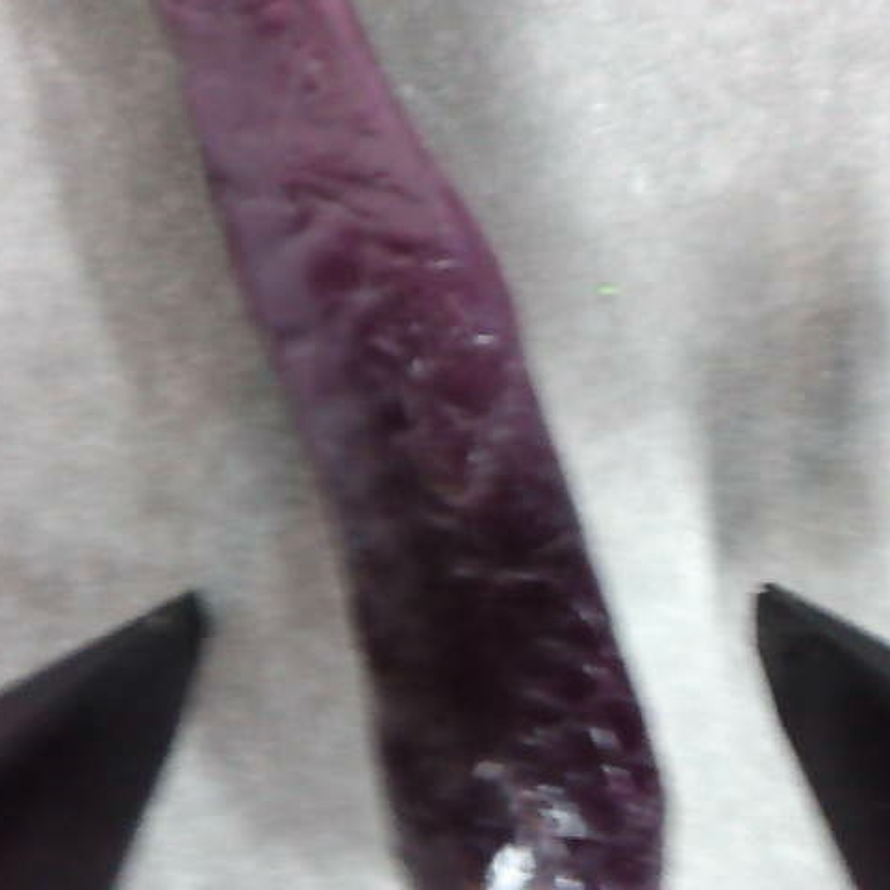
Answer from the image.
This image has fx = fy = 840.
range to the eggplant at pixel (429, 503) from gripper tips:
3 centimetres
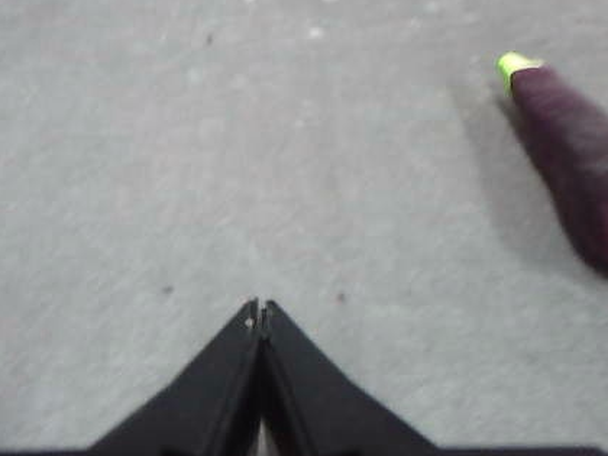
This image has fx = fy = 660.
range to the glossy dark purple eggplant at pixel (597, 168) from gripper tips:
22 centimetres
